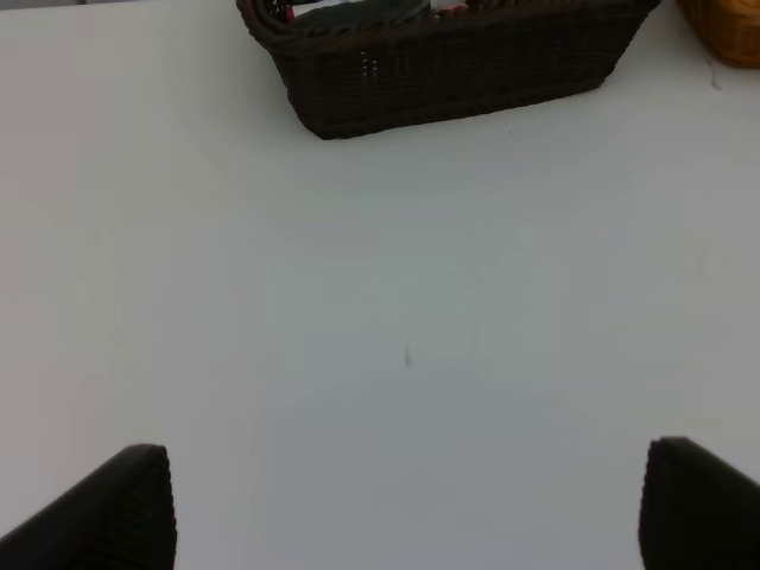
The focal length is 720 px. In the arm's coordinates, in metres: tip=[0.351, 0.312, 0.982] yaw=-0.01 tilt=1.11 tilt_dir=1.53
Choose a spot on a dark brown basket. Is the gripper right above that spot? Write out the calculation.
Dark brown basket: pixel (451, 70)
Going straight down, the gripper lands: below the picture
Error right in the picture ≈ 0.052 m
Error up in the picture ≈ 0.365 m
Picture right, in the arm's axes = (cos(yaw), sin(yaw)) = (cos(-0.01), sin(-0.01)) = (1.000, -0.010)
Picture up, in the arm's axes = (-sin(yaw), cos(yaw)) = (0.010, 1.000)
Move = error right · picture right + error up · picture up = 0.052 · (1.000, -0.010) + 0.365 · (0.010, 1.000) = (0.056, 0.364) m
New position = tip + move = (0.351, 0.312) + (0.056, 0.364) = (0.407, 0.676) m
Length of the move = √(0.056² + 0.364²) = 0.368 m
Lined up (within 0.02 m)? 0.368 ≥ 0.02, so no
